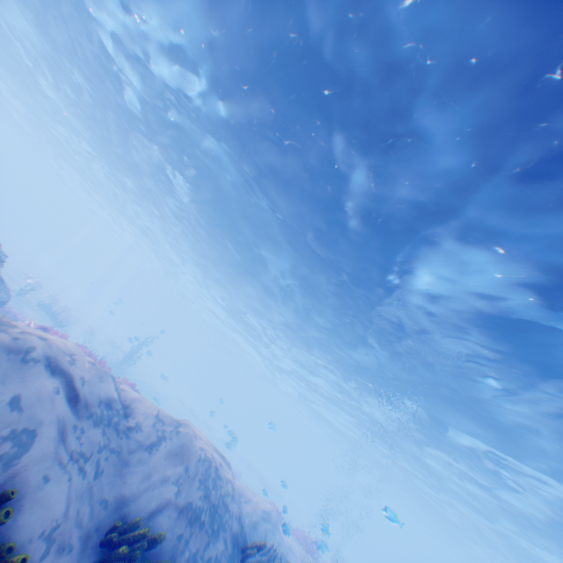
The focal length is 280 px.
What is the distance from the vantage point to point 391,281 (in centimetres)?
1282

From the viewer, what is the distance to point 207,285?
3656 centimetres

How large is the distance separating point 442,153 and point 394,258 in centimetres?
468

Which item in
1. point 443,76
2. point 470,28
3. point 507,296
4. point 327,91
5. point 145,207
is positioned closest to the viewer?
point 470,28

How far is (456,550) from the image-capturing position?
4756cm

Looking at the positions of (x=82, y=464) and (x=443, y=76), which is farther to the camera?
(x=443, y=76)

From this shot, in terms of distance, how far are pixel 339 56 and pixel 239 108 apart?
5207 millimetres

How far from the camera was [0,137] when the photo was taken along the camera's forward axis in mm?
77625

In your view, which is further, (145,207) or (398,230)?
(145,207)

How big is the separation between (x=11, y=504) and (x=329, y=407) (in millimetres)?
38713

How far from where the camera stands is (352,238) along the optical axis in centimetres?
1265

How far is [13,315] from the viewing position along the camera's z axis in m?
16.0

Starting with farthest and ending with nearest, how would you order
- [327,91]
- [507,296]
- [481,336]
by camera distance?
[481,336] > [507,296] > [327,91]

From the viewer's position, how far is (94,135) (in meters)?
25.9

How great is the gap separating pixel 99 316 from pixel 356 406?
47.0 meters

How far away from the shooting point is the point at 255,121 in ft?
38.4

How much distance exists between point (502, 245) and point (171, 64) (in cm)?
1508

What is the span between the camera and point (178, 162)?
1866cm

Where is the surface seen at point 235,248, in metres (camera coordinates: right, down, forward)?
(-3.64, -2.60, 22.17)

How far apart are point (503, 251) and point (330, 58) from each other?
304 inches

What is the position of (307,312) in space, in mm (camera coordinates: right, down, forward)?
(1976, 2378, 21438)

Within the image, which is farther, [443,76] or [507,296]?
[507,296]

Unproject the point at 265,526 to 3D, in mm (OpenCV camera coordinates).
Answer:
(-624, 9397, 10797)
